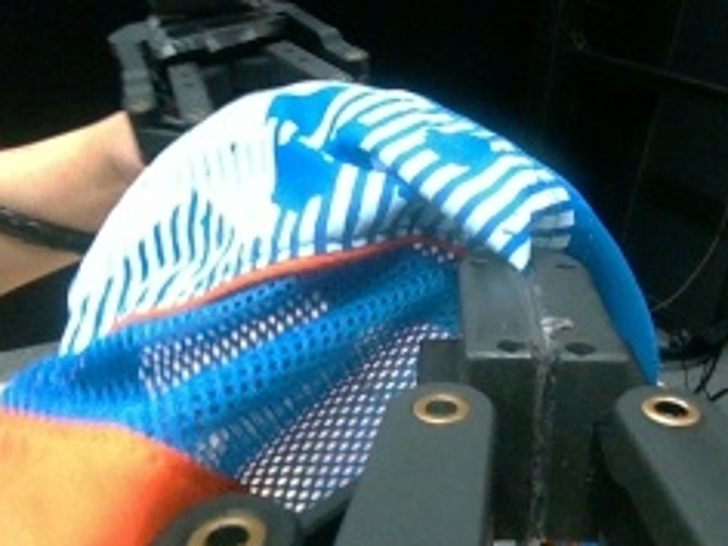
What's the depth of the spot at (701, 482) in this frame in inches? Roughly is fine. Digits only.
2
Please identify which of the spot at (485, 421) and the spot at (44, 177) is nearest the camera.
spot at (485, 421)
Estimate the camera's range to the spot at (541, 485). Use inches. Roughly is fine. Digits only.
3
